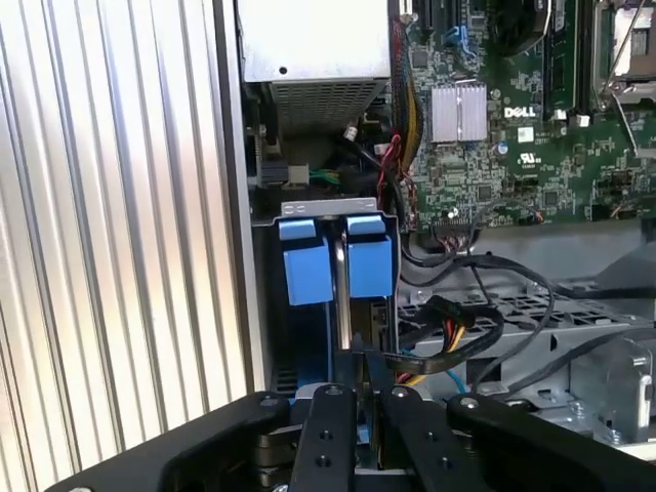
Could you check which is nearer to the camera, the disk at pixel [309, 275] or the point at [47, 347]? Answer: disk at pixel [309, 275]
Which one is less deep in the scene, the point at [479, 407] or the point at [571, 67]? Answer: point at [479, 407]
What's the depth of the point at [488, 263] in this frame in inches? Answer: 13.4
does the point at [477, 41] sit closer to the lens than the point at [592, 351] does Answer: No.
please estimate depth for the point at [567, 368]
I need it in inches. Answer: 10.6
What's the spatial distance between the disk at pixel [309, 275] and the point at [479, 407] in inches? Answer: 4.1
Please give distance of the point at [488, 263] from the point at [47, 347]. I need it in inches. Answer: 15.2
